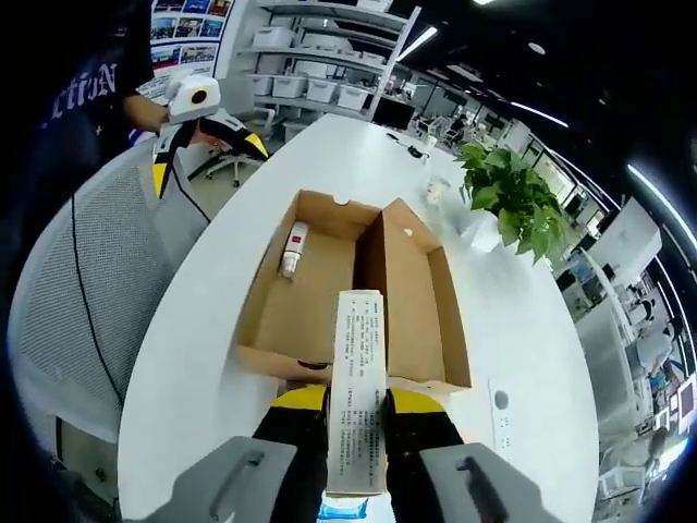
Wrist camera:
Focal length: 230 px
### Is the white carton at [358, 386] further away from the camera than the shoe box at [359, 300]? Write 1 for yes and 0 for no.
0

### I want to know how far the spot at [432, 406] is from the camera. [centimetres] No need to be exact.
About 9 centimetres

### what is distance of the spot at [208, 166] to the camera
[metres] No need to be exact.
About 1.68 metres

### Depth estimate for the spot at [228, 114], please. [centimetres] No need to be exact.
About 25 centimetres

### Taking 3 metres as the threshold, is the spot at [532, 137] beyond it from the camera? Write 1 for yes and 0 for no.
1

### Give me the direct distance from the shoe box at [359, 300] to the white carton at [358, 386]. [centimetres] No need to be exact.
About 5 centimetres

